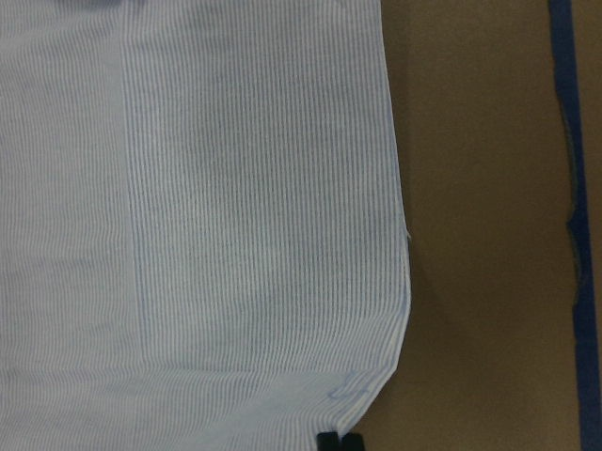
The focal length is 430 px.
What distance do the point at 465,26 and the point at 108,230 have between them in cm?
22.2

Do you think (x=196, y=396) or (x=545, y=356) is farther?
(x=196, y=396)

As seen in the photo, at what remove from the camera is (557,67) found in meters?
0.204

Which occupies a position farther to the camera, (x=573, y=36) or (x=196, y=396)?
(x=196, y=396)

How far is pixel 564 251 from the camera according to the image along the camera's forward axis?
8.08 inches

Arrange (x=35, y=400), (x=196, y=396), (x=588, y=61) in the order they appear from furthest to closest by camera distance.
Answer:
(x=35, y=400) → (x=196, y=396) → (x=588, y=61)

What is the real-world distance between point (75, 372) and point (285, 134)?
190 millimetres

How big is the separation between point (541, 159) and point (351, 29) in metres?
0.113

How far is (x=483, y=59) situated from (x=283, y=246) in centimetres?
13.7

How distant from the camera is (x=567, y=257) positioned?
0.205 meters

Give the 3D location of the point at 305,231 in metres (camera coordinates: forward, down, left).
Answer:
(0.231, 0.004, -0.002)

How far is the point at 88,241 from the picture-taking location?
258 millimetres

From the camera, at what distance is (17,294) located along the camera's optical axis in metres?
0.271

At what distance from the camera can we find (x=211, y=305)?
24.3 cm

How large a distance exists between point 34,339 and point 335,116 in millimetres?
227

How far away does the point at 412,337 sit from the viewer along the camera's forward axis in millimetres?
222

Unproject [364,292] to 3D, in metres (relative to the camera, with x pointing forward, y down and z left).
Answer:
(0.226, 0.036, -0.032)

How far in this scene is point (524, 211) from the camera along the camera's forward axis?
209 mm

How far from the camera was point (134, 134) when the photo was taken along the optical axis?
0.248 meters

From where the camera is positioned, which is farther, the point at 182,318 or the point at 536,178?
the point at 182,318

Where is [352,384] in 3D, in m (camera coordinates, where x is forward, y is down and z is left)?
(0.210, 0.078, -0.024)

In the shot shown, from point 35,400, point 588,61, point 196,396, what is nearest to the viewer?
point 588,61

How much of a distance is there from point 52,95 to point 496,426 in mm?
307
